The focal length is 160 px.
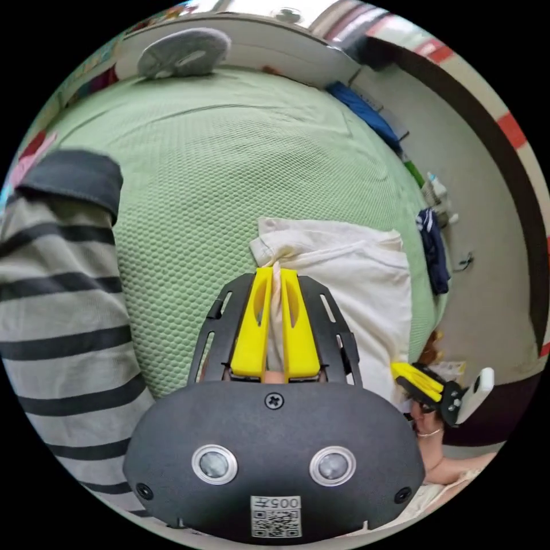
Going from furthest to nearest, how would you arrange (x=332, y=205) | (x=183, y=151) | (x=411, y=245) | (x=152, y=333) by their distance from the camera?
(x=411, y=245) > (x=332, y=205) > (x=183, y=151) > (x=152, y=333)

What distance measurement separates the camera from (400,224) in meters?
0.362

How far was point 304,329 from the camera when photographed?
0.080 meters

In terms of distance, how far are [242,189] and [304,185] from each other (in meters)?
0.119

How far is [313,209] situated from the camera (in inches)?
9.90

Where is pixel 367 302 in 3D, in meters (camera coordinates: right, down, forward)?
(0.152, 0.038, 0.243)

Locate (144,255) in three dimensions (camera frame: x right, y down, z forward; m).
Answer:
(-0.150, -0.027, 0.144)

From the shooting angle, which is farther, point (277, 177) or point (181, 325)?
point (277, 177)

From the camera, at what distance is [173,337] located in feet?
0.477

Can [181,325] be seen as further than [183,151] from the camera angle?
No

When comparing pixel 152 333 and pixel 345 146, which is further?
pixel 345 146

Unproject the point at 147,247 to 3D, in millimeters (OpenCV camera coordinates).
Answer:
(-148, -36, 147)

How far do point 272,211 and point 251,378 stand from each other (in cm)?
21.4

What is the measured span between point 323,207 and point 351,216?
0.223 ft

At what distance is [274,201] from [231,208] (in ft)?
0.218

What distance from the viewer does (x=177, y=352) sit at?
0.473 feet

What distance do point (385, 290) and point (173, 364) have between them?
34.4 cm

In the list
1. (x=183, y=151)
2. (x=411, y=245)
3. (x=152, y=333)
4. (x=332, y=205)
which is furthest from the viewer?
(x=411, y=245)

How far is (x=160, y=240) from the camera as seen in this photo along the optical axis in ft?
0.506

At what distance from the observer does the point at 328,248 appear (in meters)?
0.244

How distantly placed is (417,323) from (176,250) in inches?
20.91

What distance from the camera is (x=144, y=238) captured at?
14.6cm

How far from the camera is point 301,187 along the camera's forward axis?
25.5cm
